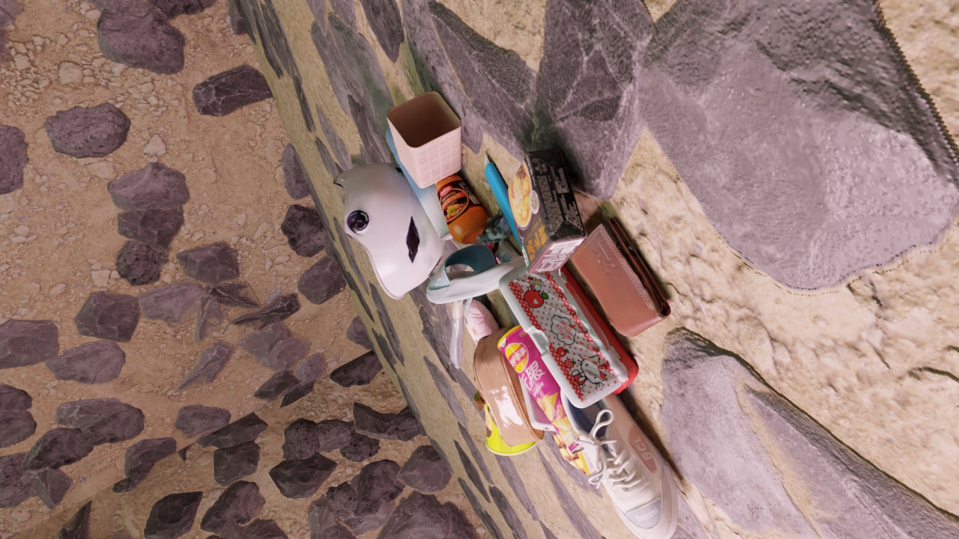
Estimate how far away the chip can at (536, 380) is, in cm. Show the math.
Edge pixels: (508, 330), (575, 451)
Physical span across the view: about 21.9 cm
Apparent span = sqrt((575 - 508)^2 + (451 - 330)^2) = 138 px
Focal length: about 690 px
Depth = focal length * physical span / apparent span = 690 * 21.9 / 138 = 109.5 cm
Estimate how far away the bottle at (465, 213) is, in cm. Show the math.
Edge pixels: (443, 178), (475, 242)
Physical span across the view: about 11.6 cm
Apparent span = sqrt((475 - 443)^2 + (242 - 178)^2) = 72 px
Depth = focal length * physical span / apparent span = 690 * 11.6 / 72 = 111.2 cm
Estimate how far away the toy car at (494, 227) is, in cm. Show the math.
Edge pixels: (477, 242), (508, 221)
Physical span across the view: about 5.6 cm
Apparent span = sqrt((508 - 477)^2 + (242 - 221)^2) = 37 px
Depth = focal length * physical span / apparent span = 690 * 5.6 / 37 = 104.4 cm
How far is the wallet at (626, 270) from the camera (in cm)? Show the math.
Edge pixels: (589, 233), (650, 327)
Physical span across the view: about 12.4 cm
Apparent span = sqrt((650 - 589)^2 + (327 - 233)^2) = 112 px
Depth = focal length * physical span / apparent span = 690 * 12.4 / 112 = 76.4 cm
